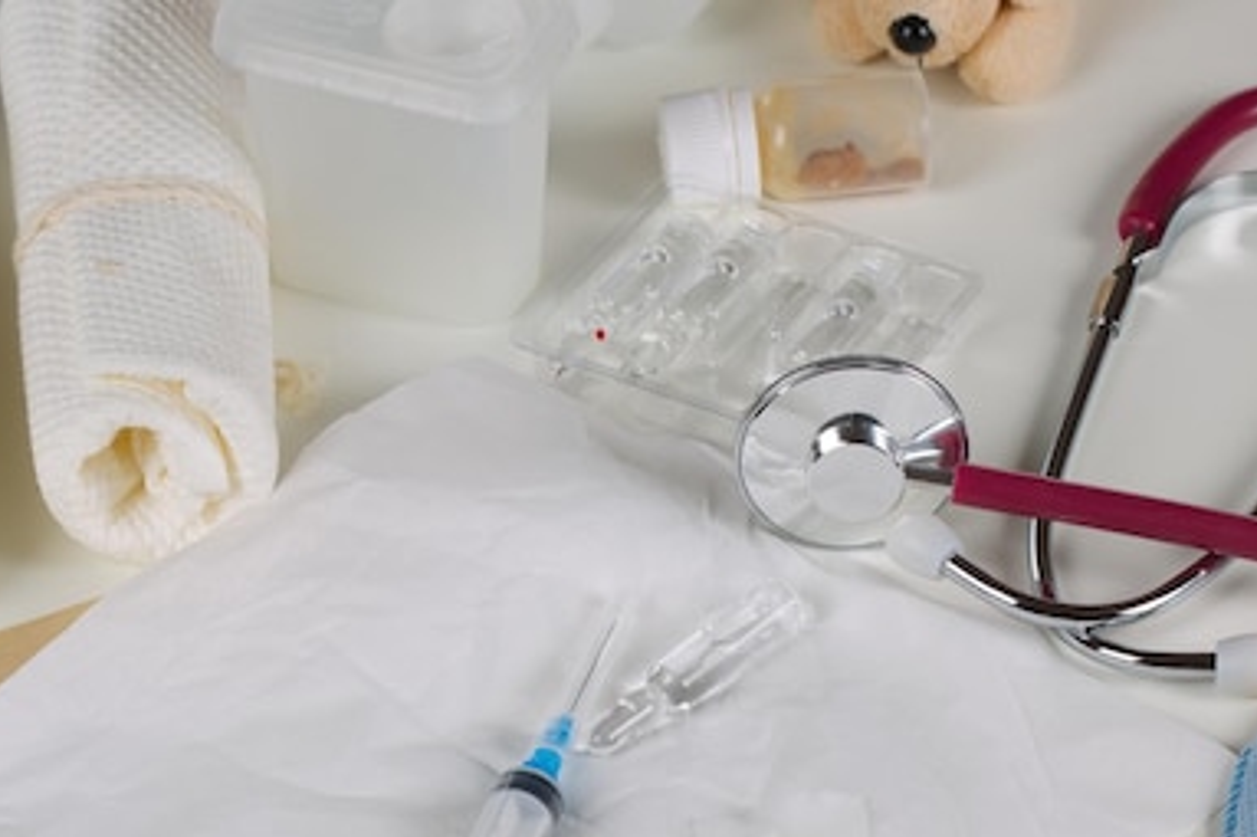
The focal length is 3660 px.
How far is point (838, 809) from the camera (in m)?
0.701
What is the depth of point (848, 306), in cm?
80.5
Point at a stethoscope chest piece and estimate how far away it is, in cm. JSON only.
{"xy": [848, 451], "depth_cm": 75.0}
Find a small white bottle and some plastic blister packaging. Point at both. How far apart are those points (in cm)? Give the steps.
Small white bottle: at (799, 139), depth ≈ 83.9 cm
Plastic blister packaging: at (733, 306), depth ≈ 80.6 cm
Difference across the image ≈ 4.5 cm
Depth difference = 83.9 − 80.6 = 3.3 cm
Straight-line distance = √(difference across the image² + depth difference²) = √(4.5² + 3.3²) = 5.6 cm
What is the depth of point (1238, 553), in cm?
73.5
